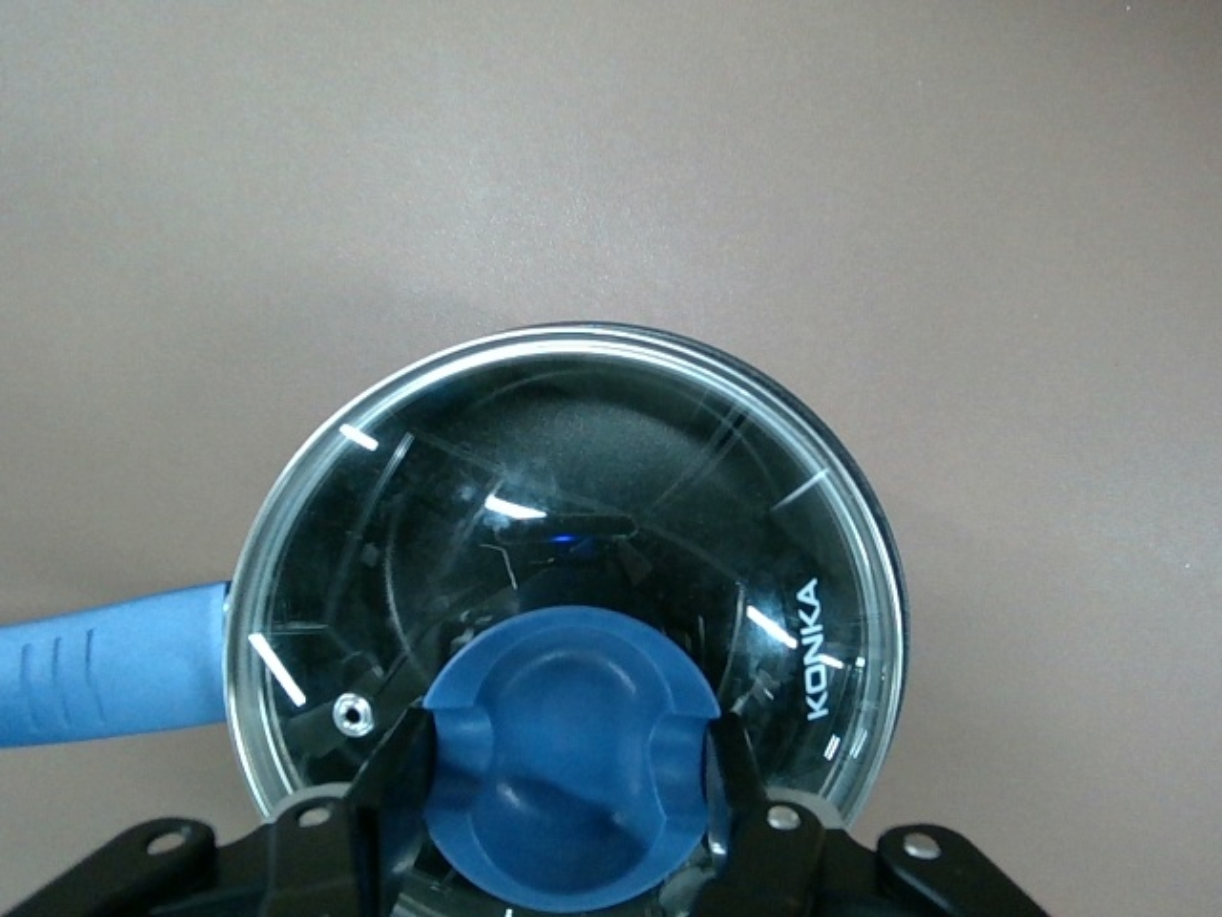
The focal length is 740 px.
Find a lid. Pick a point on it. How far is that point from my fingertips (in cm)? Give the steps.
Where the fingertips would meet: at (570, 746), depth ≈ 16.4 cm
Lid: at (617, 469), depth ≈ 19.7 cm
Ahead = object depth − fingertip depth = 19.7 − 16.4 = 3.3 cm
Right of the fingertips ≈ 1.1 cm
Down from the fingertips ≈ -6.2 cm
Total distance = √(ahead² + right² + down²) = √(3.3² + 1.1² + (-6.2)²) = 7.1 cm
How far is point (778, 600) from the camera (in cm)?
19.0
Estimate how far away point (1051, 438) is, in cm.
27.5
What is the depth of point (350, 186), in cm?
25.8
